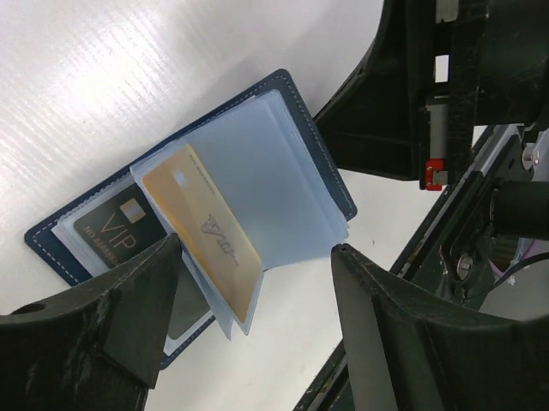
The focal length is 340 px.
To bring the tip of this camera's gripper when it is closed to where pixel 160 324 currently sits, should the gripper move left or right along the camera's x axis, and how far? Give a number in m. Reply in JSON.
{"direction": "left", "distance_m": 0.031}

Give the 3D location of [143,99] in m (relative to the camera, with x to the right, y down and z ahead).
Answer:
(-0.070, -0.058, 0.175)

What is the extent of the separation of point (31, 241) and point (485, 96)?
0.210m

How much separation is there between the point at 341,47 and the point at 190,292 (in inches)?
7.87

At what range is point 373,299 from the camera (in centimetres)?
8.7

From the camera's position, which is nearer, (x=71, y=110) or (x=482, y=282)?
(x=71, y=110)

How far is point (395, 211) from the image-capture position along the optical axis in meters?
0.295

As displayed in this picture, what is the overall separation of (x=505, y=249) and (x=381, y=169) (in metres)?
0.322

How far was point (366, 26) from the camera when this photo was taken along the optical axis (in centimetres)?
25.7

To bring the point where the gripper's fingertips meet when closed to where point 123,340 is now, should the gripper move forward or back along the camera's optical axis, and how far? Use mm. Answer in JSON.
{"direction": "back", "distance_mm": 67}

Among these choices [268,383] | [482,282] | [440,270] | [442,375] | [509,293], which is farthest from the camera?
[509,293]

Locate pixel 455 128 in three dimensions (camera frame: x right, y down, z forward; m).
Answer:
(0.077, -0.035, 0.143)

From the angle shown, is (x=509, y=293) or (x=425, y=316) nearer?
(x=425, y=316)

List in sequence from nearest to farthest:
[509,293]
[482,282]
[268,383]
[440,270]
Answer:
[268,383] < [440,270] < [482,282] < [509,293]

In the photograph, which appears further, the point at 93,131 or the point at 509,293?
the point at 509,293

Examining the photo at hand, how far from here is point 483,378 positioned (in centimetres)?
4.7

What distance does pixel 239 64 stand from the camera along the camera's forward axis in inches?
7.97

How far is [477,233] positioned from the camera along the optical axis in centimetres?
36.3

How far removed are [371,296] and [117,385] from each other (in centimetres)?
6.7

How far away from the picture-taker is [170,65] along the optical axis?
181 millimetres

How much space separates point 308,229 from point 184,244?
0.064 metres

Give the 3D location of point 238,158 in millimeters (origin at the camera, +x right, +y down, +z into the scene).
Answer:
(-18, -24, 161)

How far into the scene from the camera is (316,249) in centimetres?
17.8

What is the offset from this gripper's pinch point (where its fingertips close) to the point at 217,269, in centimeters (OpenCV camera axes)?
(-2.1, 0.8, 0.3)

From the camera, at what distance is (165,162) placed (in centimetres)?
14.6

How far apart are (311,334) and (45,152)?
20.6cm

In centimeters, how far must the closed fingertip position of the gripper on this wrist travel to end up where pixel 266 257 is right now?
3.7
